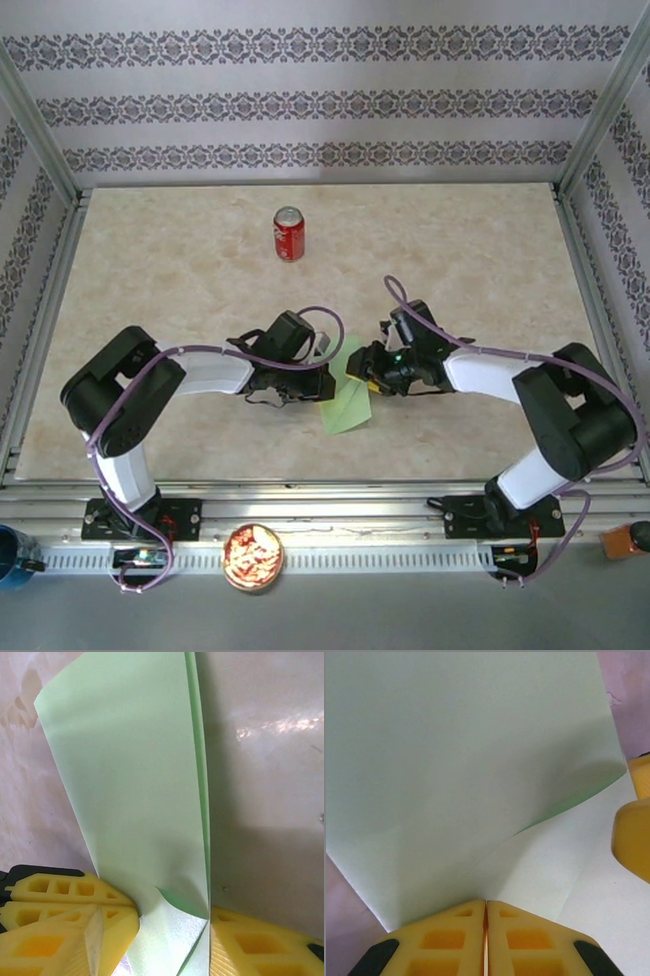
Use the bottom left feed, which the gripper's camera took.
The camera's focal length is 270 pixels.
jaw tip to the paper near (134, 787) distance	51 millimetres
